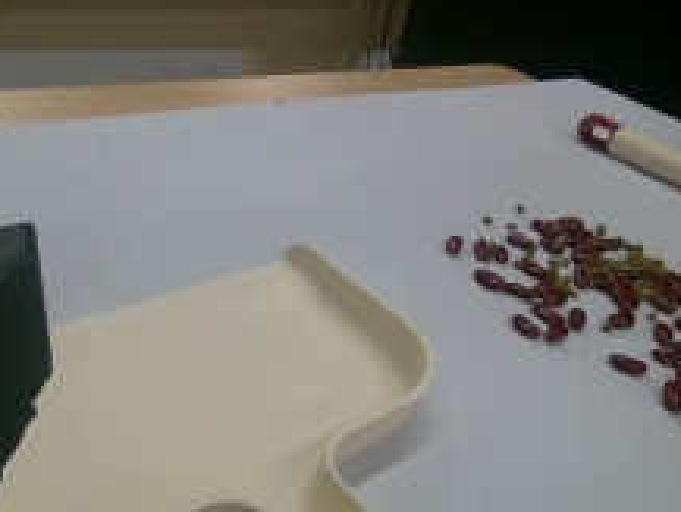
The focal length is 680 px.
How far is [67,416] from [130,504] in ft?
0.127

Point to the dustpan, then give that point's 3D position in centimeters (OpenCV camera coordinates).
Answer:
(221,409), at (-4.0, 5.1, 22.6)

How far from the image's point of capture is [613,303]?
34.7 centimetres

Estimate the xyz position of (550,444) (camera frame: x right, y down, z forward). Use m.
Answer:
(0.075, 0.068, 0.252)

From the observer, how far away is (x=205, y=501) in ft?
0.574

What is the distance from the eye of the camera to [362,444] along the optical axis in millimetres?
220

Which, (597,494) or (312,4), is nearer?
(597,494)

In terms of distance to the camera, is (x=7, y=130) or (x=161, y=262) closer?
(x=161, y=262)

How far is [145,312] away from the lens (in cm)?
25.8

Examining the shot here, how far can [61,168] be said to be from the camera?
1.133 feet

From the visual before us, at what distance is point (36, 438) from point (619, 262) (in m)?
0.311

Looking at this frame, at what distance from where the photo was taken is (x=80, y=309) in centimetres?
25.6

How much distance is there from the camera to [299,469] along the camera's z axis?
211mm

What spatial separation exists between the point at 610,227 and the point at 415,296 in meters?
0.175

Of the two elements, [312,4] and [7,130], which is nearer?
[7,130]

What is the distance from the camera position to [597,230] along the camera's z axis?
0.414 meters

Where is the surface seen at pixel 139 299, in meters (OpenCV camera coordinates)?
(-0.080, 0.017, 0.269)

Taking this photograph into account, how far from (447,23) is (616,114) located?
3.271 ft
